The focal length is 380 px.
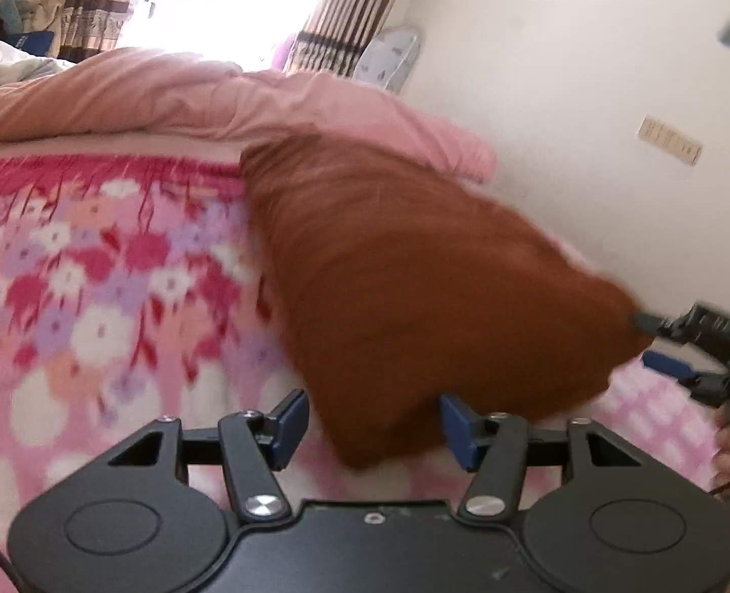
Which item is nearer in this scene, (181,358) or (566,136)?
(181,358)

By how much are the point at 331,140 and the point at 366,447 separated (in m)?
0.291

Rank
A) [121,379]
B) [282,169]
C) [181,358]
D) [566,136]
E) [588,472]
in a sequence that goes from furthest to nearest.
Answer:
[566,136] → [282,169] → [181,358] → [121,379] → [588,472]

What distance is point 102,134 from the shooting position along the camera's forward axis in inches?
20.56

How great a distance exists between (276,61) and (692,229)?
2579mm

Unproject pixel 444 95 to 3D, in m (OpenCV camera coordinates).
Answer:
(0.451, -1.173, 1.941)

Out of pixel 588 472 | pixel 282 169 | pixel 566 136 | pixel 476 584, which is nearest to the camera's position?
pixel 476 584

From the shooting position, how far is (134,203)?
328 mm

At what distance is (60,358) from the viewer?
170mm

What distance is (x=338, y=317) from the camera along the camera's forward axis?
19.9 centimetres

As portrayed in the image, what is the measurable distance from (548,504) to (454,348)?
13.4 cm

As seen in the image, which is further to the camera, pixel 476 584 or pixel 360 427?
pixel 360 427

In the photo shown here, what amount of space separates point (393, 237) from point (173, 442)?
0.565 feet

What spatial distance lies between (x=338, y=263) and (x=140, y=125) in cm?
62.1

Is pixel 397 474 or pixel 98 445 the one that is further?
pixel 397 474

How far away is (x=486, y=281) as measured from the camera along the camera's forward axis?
0.210m

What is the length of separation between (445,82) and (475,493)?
2311 millimetres

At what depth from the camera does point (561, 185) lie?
1361mm

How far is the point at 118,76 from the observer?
1.593 ft

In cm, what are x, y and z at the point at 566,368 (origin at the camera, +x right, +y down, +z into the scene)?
(13.0, 4.6, 21.7)

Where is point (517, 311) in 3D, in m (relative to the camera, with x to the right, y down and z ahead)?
(0.087, 0.009, 0.205)

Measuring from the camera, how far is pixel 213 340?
0.236 meters

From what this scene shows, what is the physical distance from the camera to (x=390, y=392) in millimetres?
178
